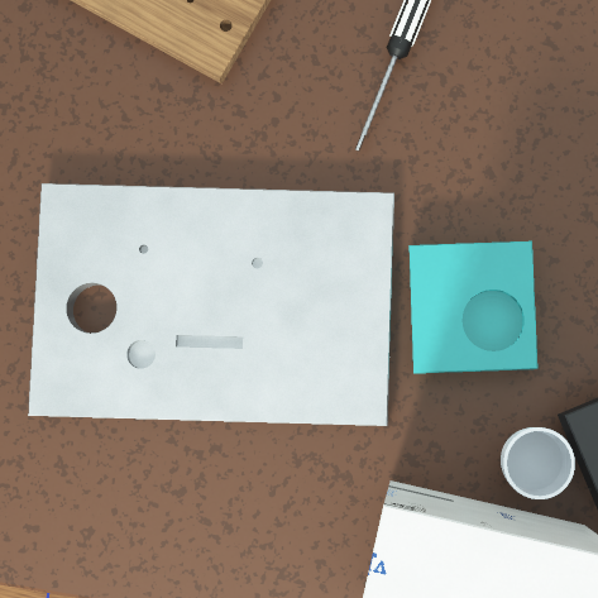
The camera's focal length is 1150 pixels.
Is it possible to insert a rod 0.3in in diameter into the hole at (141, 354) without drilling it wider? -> Yes
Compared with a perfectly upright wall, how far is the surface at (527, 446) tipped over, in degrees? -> Approximately 90°
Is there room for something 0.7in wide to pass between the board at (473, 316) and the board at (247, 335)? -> No
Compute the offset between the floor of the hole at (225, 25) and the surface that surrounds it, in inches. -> Approximately 0.3in
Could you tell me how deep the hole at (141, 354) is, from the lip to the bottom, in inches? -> Approximately 0.2in
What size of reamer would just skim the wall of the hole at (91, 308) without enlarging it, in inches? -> Approximately 1.1in
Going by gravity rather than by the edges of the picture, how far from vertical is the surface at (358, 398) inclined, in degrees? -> Approximately 90°
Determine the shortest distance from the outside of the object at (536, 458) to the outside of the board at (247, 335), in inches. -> Approximately 2.6in
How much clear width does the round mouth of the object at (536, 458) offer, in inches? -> Approximately 1.3in
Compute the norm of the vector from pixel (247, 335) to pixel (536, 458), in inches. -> Approximately 6.9in
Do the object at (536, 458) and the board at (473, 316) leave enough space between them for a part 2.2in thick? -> No
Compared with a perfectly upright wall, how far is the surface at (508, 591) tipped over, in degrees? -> Approximately 90°
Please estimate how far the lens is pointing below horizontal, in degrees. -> Approximately 82°
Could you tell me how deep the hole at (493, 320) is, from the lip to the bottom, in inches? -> Approximately 0.3in
